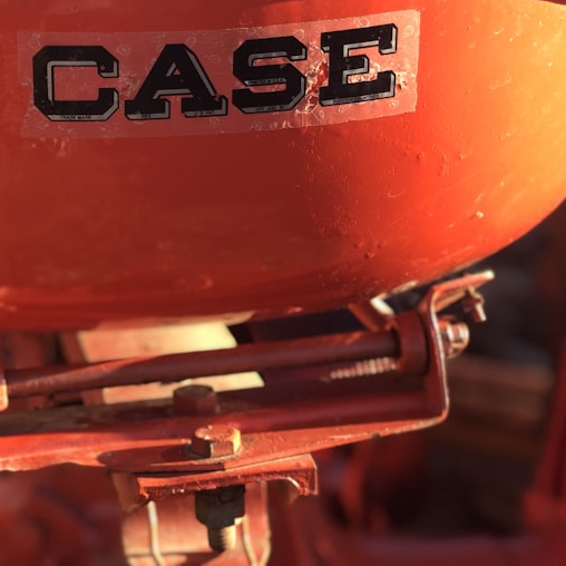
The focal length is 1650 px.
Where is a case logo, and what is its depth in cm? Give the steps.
Location: (220, 77)
Endpoints: (26, 87), (417, 64)
Apparent span = √((417 - 26)² + (87 - 64)²) = 392 px
Real span ≈ 13.6 cm
Depth = focal length × real span / apparent span = 1650 × 13.6 / 392 = 57.2 cm
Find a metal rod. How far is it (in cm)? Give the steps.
Location: (203, 364)
Endpoints: (9, 384), (397, 344)
Apparent span = √((397 - 9)² + (384 - 344)²) = 390 px
Real span ≈ 15.5 cm
Depth = focal length × real span / apparent span = 1650 × 15.5 / 390 = 65.6 cm
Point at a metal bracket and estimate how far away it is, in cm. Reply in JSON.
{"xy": [198, 432], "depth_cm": 63.5}
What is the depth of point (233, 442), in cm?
63.3
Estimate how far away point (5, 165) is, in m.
0.58
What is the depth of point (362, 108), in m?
0.59
